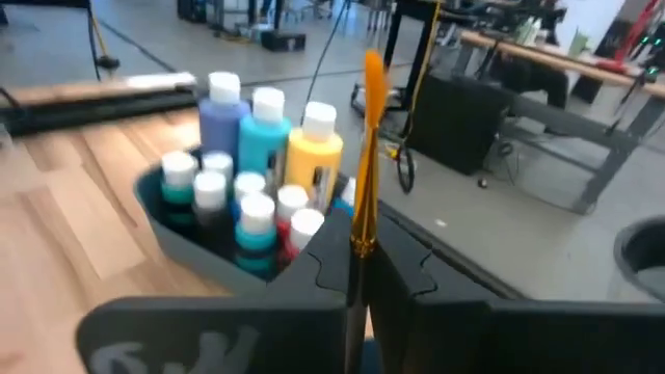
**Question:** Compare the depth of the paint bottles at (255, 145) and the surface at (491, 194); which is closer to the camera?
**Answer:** paint bottles at (255, 145)

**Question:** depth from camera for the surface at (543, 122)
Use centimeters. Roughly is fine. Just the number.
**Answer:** 218

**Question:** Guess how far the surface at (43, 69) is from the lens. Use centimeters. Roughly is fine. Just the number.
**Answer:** 261

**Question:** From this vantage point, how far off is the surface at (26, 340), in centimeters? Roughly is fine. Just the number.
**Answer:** 25

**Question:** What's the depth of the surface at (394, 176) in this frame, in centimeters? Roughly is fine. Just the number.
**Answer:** 222

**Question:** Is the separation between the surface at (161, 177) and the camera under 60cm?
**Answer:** Yes.

